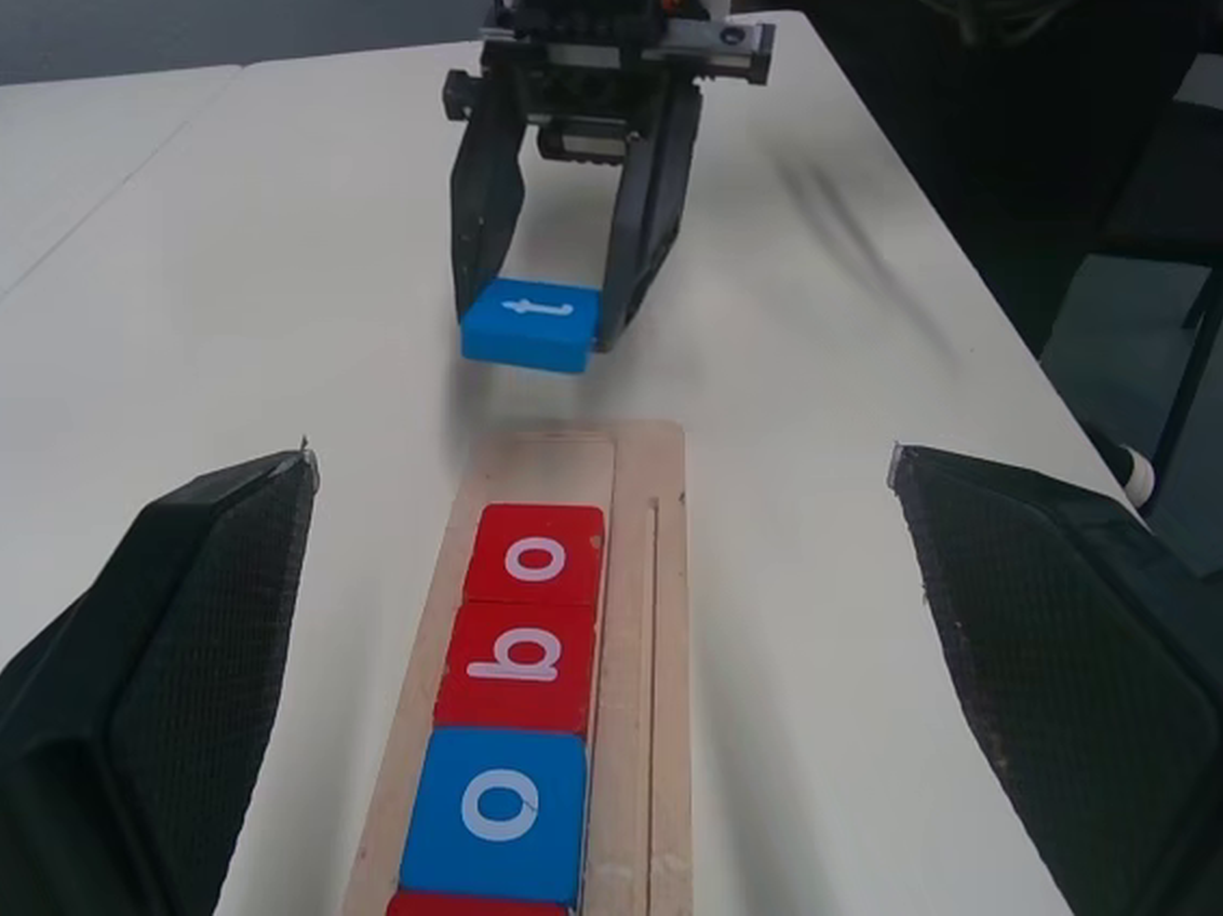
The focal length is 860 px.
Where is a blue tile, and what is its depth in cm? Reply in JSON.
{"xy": [498, 828], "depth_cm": 14.9}
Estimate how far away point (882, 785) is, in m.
0.16
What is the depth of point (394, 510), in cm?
23.0
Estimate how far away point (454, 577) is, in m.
0.20
